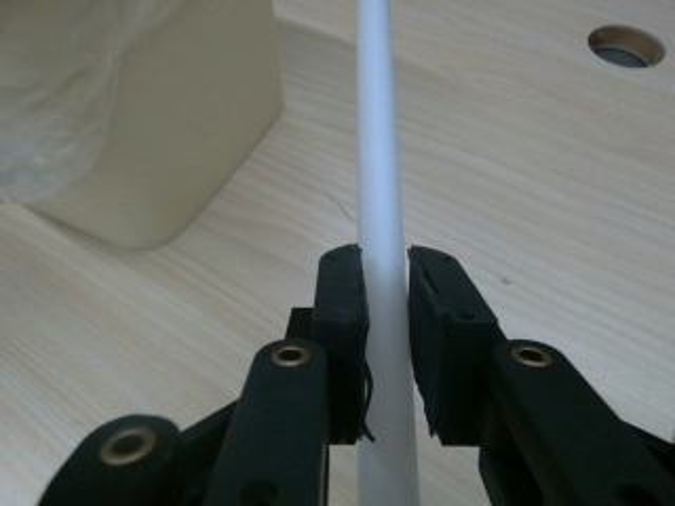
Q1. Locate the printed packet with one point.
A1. I can't find the printed packet in this picture.

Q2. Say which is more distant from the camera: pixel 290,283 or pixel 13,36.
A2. Pixel 290,283 is more distant.

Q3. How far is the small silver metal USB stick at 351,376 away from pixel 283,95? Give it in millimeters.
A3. I don't see the small silver metal USB stick anywhere in the frame.

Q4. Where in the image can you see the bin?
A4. 140,127

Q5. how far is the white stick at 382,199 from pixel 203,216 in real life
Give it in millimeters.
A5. About 150 millimetres apart.

